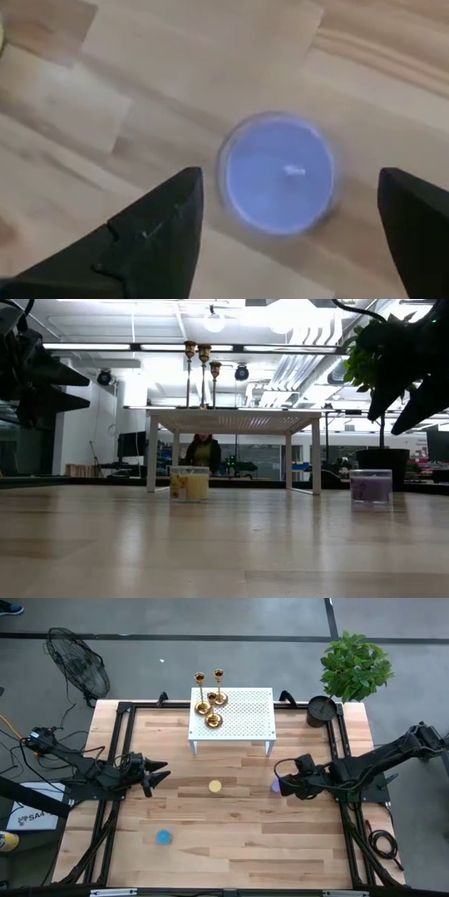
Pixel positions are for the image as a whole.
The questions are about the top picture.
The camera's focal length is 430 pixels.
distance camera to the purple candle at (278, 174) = 7 in.
